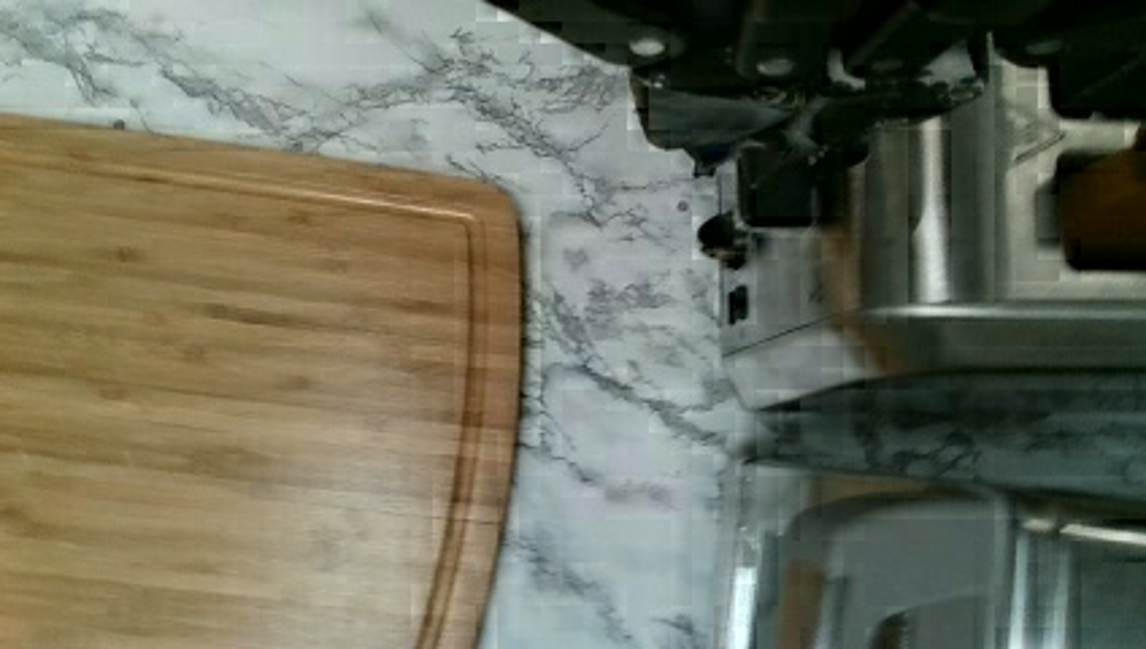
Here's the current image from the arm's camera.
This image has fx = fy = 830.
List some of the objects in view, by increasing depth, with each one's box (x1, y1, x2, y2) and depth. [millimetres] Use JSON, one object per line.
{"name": "metal sink", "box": [719, 462, 1146, 649], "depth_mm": 208}
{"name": "silver toaster oven", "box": [722, 62, 1146, 408], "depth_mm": 270}
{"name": "wooden cutting board", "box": [0, 116, 519, 649], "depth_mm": 397}

